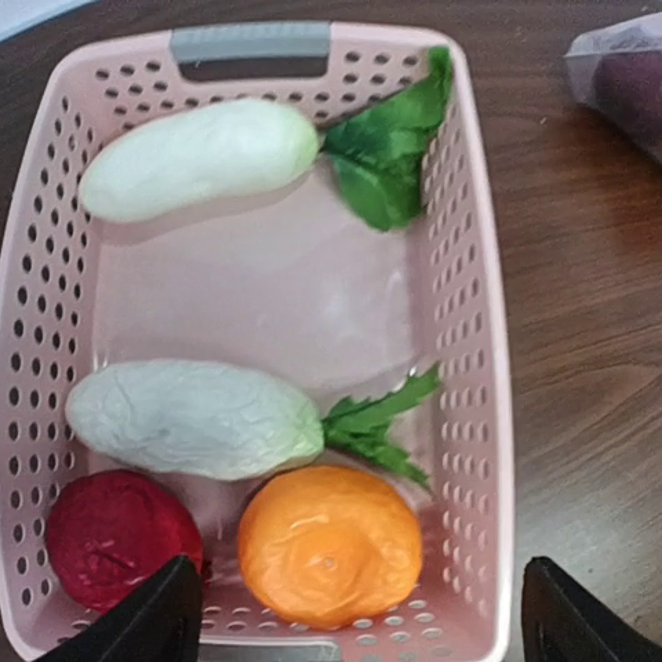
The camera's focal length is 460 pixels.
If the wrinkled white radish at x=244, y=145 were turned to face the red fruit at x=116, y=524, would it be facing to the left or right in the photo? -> left
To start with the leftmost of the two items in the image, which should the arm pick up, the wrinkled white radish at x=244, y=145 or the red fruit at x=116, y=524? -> the red fruit
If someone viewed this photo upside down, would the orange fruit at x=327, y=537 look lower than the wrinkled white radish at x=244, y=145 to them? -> no
